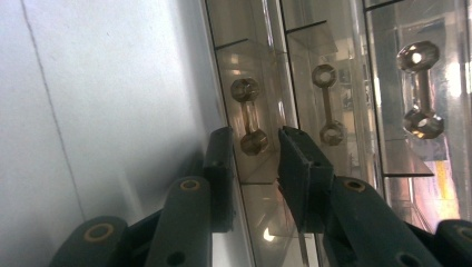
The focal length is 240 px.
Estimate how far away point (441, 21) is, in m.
0.088
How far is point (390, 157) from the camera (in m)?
0.104
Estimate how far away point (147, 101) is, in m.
0.084
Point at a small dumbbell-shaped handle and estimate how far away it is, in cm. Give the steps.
Location: (245, 87)
Edge pixels: (243, 79), (256, 154)
Apparent span = √((256 - 243)² + (154 - 79)²) = 76 px
Physical span ≈ 3.1 cm
Distance from the camera = focal length · physical span / apparent span = 240 · 3.1 / 76 = 9.8 cm
